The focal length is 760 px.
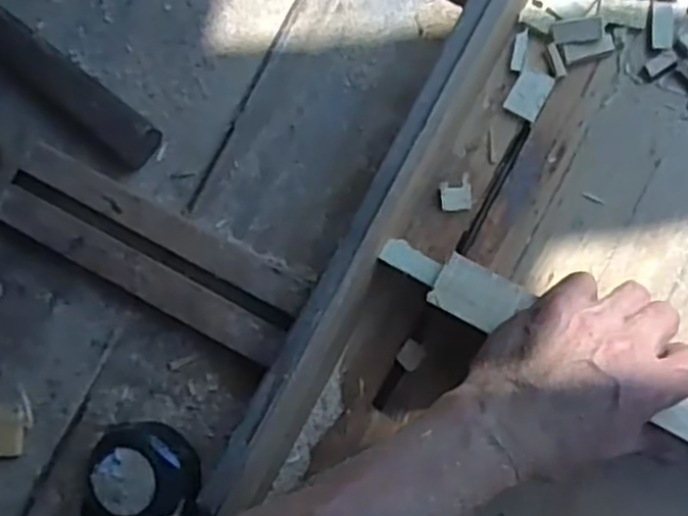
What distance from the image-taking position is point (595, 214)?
460mm

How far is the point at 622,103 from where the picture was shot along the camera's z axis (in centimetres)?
46.3

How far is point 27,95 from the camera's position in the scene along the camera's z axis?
552 millimetres

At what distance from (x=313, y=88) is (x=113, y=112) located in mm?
137

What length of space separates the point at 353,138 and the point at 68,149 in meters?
0.19

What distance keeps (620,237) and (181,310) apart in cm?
28.1

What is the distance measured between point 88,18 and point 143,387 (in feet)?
0.85

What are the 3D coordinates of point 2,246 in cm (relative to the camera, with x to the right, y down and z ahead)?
(-22.7, -0.8, 55.4)

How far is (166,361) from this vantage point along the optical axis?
513 mm

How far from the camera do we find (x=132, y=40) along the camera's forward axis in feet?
1.81

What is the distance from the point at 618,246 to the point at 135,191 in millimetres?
317

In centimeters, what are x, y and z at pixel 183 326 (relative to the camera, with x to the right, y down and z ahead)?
(-9.9, 4.4, 50.7)

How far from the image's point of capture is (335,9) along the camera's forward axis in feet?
1.71

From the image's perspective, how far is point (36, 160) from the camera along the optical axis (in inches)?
21.24

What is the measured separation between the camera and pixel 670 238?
445 mm

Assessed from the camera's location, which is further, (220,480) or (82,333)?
(82,333)

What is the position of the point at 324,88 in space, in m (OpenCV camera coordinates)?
(-0.010, -0.115, 0.514)

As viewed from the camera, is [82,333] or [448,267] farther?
[82,333]

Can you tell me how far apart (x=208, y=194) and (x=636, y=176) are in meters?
0.28

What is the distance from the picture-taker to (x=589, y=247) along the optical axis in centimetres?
45.7
